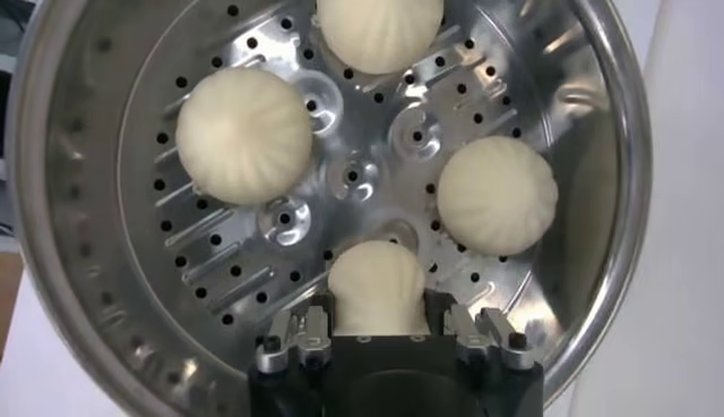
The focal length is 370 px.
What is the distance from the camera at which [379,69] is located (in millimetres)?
225

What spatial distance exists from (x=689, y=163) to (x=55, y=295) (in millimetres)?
517

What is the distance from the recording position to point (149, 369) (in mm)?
176

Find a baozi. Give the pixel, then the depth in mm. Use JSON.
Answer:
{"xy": [378, 286], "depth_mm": 222}

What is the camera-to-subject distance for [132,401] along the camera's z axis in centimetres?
15.7

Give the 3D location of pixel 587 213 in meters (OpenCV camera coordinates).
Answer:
(0.129, -0.001, 0.214)

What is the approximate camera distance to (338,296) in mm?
226

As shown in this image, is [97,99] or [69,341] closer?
[69,341]

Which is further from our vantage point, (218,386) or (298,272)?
(298,272)

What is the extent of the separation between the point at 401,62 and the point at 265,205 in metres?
0.12

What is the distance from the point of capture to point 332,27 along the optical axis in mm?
217

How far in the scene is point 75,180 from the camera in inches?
7.26

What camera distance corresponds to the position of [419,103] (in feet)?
0.79

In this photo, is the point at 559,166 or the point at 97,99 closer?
the point at 97,99

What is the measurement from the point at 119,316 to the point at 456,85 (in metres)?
0.23

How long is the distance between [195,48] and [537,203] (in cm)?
22.5

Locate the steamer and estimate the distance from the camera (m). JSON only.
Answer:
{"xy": [226, 266], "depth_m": 0.233}

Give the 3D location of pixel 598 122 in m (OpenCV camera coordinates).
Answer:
(0.133, -0.052, 0.210)

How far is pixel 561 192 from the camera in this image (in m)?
0.23
